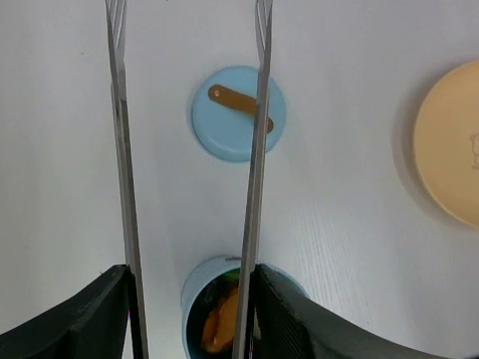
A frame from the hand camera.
(1) What is the lateral distance, with direction, from the gripper tips to the brown handle located at (225, 97)?
1: right: 3.8 centimetres
2: left: 3.8 centimetres
Solution: 1: right: 3.8 centimetres
(2) How far ahead of your fingertips is the brown handle located at (225, 97), counting only the way the gripper faces?
1: 275.5 centimetres
2: 30.5 centimetres
3: 63.5 centimetres
4: 132.2 centimetres
Solution: 2: 30.5 centimetres
